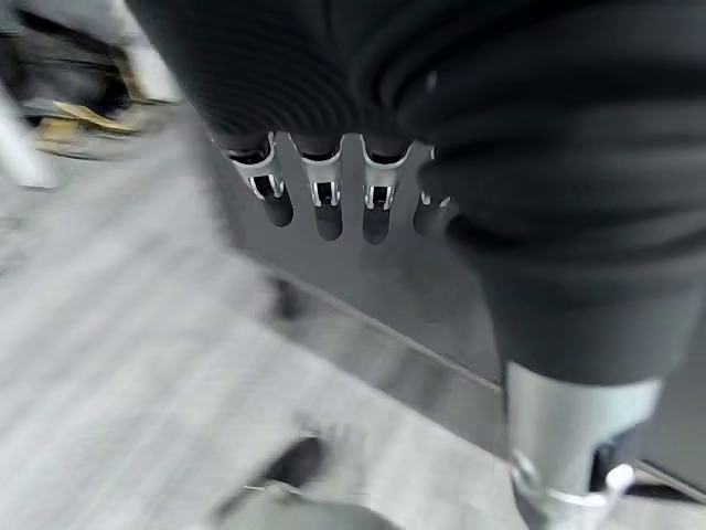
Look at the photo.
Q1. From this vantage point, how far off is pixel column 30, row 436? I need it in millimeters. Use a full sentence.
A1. Along the camera's viewing axis, pixel column 30, row 436 is 538 millimeters out.

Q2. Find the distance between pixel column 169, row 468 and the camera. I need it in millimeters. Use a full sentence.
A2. Seen from the camera, pixel column 169, row 468 lies at a depth of 531 millimeters.

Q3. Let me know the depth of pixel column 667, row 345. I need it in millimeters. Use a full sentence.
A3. From the lens, pixel column 667, row 345 is about 62 millimeters away.

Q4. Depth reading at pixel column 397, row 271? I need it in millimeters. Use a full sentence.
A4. The picture puts pixel column 397, row 271 at a depth of 400 millimeters.

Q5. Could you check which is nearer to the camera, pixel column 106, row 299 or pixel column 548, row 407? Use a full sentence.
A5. Depth-wise, of pixel column 106, row 299 and pixel column 548, row 407, the nearer is pixel column 548, row 407.

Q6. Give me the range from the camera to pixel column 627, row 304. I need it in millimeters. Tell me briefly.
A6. Pixel column 627, row 304 sits 56 millimeters from the camera.

